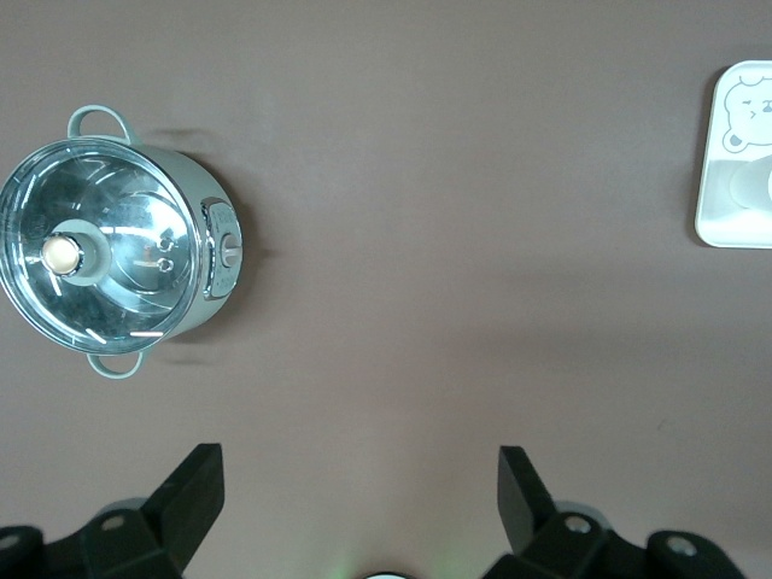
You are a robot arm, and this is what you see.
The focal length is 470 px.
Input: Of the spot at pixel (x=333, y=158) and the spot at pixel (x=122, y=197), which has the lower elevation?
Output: the spot at pixel (x=333, y=158)
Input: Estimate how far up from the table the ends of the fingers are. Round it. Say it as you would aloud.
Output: forty-eight centimetres
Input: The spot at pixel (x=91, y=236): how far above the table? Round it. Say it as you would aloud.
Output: seventeen centimetres
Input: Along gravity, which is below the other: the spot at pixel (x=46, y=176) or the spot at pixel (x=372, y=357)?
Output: the spot at pixel (x=372, y=357)
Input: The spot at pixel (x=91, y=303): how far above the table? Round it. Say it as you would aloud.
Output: twelve centimetres
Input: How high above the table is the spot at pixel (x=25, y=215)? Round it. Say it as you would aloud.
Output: thirteen centimetres
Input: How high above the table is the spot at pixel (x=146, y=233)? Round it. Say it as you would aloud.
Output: seven centimetres
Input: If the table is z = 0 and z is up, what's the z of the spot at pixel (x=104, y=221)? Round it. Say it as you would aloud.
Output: seven centimetres
